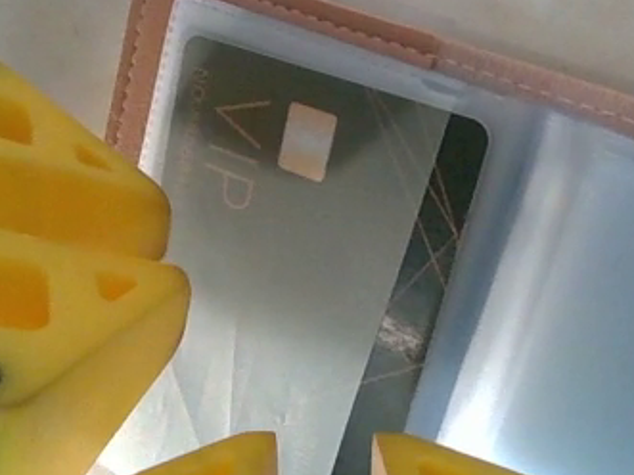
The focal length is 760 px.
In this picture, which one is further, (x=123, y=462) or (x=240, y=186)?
(x=123, y=462)

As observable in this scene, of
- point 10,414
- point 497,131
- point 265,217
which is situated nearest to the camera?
point 10,414

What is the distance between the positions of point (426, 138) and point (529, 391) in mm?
40

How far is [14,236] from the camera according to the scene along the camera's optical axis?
0.299ft

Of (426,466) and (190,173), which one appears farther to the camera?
(190,173)

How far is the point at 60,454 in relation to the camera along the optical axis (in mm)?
88

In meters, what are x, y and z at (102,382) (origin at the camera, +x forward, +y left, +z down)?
(0.090, 0.025, 0.017)

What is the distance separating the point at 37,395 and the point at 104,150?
0.158ft

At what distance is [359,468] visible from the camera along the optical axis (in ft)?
0.414

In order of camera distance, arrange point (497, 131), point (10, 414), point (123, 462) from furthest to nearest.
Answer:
point (123, 462) → point (497, 131) → point (10, 414)

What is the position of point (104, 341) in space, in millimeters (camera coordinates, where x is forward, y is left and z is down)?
(87, 24, 12)

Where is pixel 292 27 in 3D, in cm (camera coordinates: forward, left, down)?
(11.6, 0.4, -3.3)

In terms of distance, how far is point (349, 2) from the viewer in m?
0.121

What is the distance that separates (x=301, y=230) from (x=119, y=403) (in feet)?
0.129

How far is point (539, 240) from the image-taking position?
10.5cm

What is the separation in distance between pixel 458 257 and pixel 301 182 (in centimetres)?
2.7

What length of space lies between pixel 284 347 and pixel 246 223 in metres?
0.022

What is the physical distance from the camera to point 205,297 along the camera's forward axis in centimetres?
13.5

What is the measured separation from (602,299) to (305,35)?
0.058 m

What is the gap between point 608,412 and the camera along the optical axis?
0.107 metres

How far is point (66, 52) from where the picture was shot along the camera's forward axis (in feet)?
0.511

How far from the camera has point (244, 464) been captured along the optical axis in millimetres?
82
